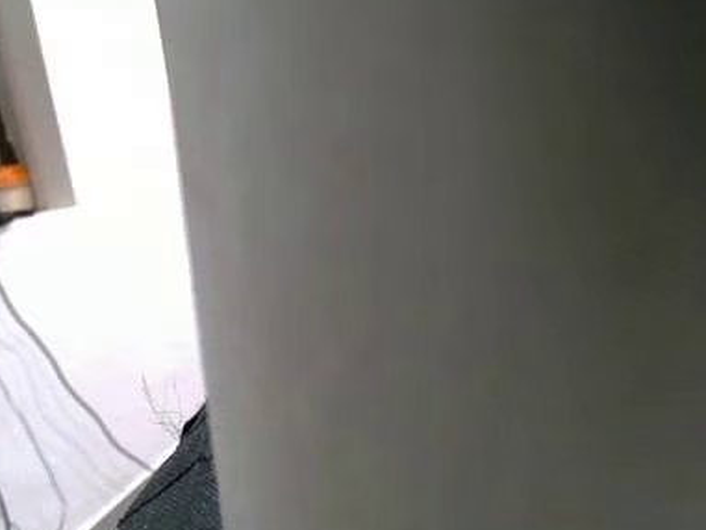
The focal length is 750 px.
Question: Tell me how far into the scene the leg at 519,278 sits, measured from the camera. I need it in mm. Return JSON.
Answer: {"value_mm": 43}

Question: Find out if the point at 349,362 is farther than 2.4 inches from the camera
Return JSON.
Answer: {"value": false}

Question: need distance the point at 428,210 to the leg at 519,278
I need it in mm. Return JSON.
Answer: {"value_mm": 7}

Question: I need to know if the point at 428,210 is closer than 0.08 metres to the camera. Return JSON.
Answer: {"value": true}

